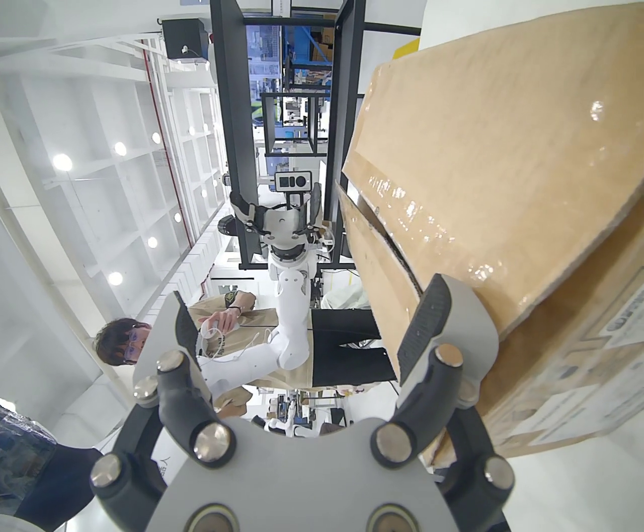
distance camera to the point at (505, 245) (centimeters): 8.3
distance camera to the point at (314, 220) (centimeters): 36.4
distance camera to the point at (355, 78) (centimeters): 60.2
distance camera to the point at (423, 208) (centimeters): 13.7
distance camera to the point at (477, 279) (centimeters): 9.3
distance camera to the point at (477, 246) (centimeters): 9.5
